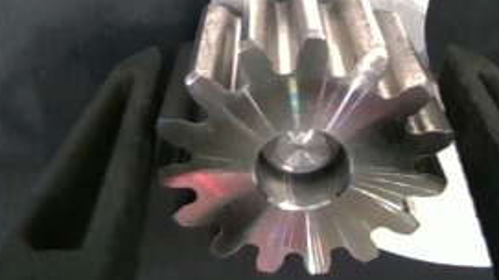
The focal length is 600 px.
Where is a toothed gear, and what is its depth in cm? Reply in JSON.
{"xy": [308, 81], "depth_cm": 9.5}
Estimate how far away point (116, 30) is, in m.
0.132
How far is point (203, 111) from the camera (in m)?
0.100
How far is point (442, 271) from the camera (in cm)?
16.4
